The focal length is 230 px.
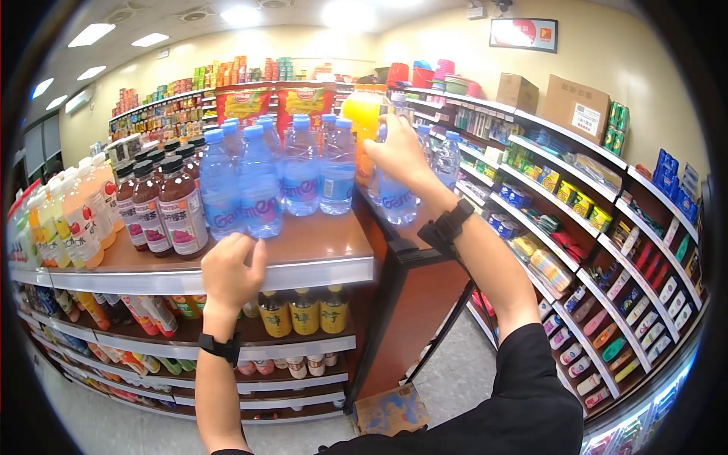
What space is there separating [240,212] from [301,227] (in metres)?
0.154

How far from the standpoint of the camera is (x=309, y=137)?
41.8 centimetres

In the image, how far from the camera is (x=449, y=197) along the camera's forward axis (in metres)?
0.287

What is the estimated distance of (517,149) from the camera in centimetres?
139.1

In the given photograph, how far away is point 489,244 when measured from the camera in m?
0.269

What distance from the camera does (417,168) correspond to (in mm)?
301

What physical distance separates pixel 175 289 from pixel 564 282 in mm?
1837

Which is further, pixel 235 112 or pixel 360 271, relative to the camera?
pixel 235 112

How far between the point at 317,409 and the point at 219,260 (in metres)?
1.257

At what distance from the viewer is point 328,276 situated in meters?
0.375

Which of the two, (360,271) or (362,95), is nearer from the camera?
(360,271)

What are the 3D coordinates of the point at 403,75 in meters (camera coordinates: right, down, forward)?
(0.610, -2.305, 2.812)

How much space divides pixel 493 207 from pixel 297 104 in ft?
5.736

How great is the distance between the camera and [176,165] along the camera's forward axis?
262mm

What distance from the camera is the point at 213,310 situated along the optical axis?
0.886ft

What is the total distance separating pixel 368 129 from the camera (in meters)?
0.546

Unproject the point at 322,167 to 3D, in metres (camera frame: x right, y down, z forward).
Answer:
(-0.076, -0.128, 0.441)

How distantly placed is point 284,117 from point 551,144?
177.7cm

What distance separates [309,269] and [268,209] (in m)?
0.120

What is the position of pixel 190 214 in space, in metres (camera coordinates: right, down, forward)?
(-0.266, -0.029, 0.290)
